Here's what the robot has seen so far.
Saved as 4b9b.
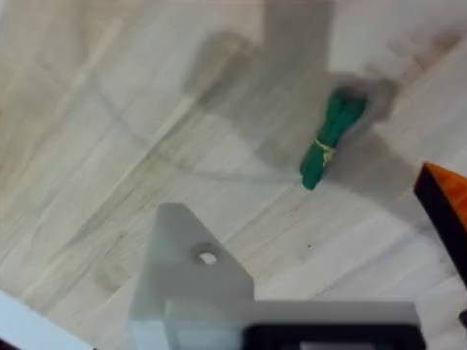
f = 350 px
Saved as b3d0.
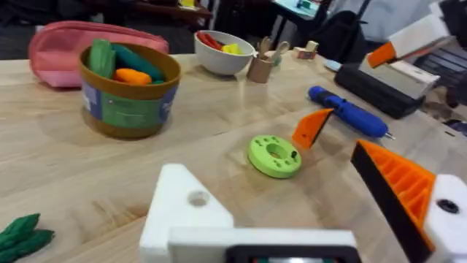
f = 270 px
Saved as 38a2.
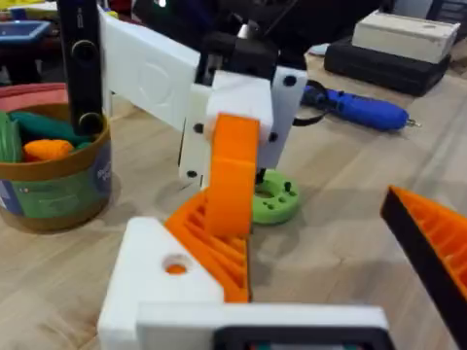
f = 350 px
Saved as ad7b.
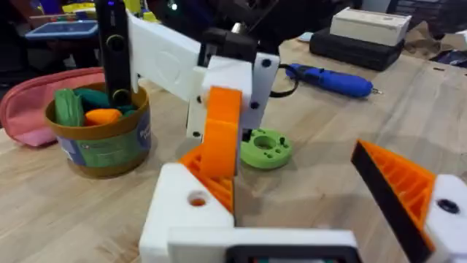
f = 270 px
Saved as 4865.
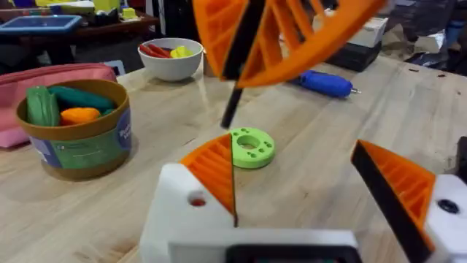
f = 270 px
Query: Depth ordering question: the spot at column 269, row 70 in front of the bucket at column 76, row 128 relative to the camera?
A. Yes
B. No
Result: A.
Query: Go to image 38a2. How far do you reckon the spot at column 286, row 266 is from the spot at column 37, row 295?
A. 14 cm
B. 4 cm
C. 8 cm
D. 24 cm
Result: D.
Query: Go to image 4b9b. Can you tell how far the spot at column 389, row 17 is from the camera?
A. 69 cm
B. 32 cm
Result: B.
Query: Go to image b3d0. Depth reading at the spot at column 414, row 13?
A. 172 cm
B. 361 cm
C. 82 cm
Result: A.
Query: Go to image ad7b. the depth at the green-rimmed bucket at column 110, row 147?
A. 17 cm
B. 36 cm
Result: B.
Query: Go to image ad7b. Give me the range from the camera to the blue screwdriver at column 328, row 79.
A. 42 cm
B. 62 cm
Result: B.
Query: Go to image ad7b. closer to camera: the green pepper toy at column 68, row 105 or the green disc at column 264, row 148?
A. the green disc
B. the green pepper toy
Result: B.
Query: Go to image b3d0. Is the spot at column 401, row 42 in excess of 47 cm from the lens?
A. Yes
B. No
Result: B.
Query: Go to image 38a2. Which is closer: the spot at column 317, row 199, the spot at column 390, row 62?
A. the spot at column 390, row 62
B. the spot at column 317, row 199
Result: B.
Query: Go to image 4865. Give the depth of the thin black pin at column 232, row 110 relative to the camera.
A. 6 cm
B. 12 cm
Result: B.
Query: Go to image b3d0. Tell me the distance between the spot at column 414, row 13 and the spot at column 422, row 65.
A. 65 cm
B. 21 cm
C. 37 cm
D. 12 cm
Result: C.
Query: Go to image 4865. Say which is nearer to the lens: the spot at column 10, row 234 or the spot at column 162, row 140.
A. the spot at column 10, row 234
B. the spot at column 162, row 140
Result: A.
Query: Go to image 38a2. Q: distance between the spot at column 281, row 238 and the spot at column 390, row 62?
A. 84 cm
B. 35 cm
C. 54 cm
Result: C.
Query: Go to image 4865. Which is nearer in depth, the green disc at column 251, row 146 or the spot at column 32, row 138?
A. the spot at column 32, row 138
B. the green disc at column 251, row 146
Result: A.
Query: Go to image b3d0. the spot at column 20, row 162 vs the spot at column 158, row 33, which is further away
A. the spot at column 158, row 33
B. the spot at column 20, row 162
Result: A.
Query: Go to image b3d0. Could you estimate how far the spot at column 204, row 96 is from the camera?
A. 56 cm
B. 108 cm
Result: A.
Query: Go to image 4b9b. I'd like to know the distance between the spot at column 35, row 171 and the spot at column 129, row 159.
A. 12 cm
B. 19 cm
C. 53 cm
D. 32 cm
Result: A.
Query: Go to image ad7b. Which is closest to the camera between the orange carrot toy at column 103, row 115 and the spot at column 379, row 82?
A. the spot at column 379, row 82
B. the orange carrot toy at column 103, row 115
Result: B.
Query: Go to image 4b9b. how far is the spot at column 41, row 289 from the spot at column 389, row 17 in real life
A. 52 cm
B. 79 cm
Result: A.
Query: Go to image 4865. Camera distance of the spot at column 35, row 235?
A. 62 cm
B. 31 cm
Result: B.
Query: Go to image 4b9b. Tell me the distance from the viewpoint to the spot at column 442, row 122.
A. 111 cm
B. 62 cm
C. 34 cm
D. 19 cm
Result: C.
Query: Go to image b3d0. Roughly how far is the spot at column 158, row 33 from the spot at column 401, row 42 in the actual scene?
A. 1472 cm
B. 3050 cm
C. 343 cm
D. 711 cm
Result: C.
